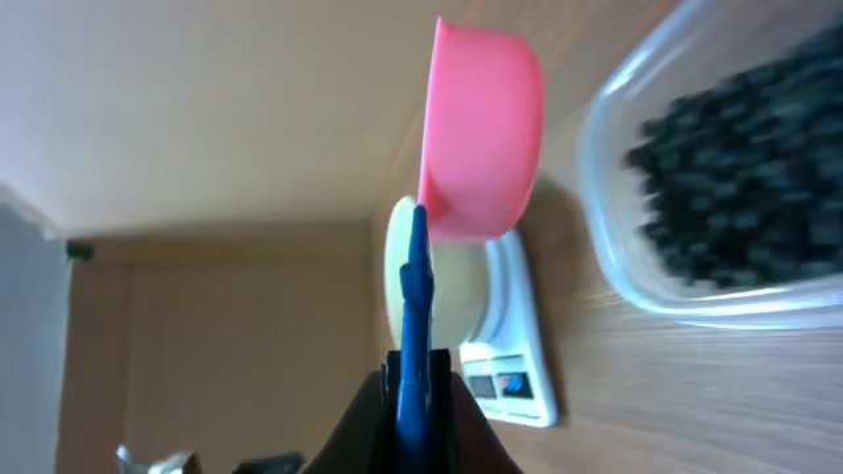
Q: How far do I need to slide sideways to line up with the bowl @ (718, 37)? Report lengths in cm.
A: right: 11.8 cm
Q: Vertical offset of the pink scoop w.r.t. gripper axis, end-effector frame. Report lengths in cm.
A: up: 4.1 cm
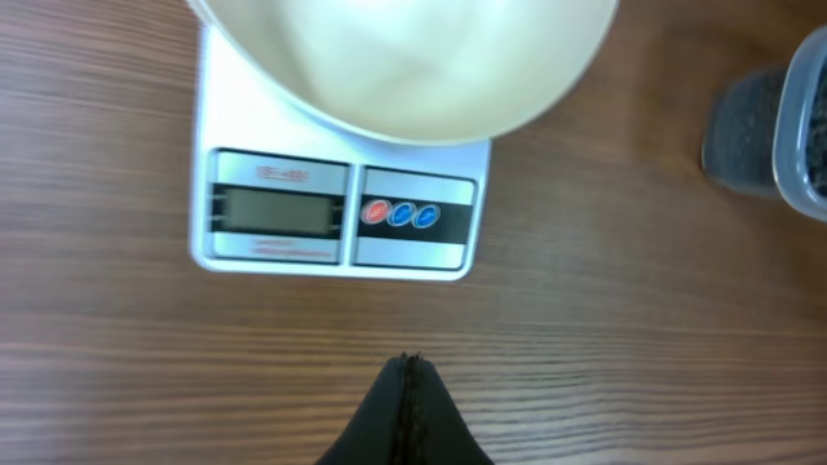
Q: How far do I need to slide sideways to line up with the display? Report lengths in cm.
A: left: 7.6 cm
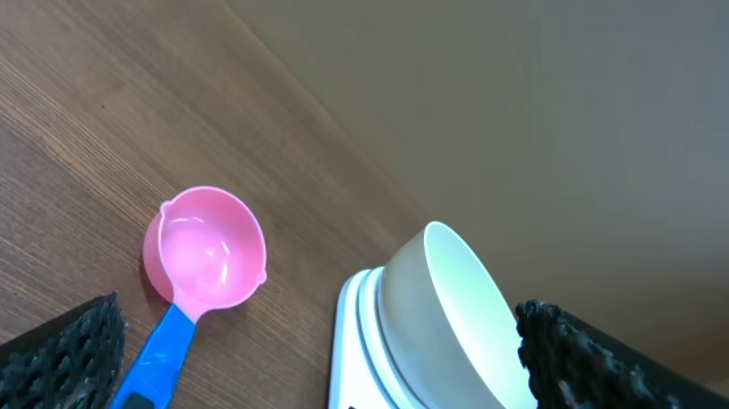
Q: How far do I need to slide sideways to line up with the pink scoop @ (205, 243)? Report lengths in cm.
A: left: 8.2 cm
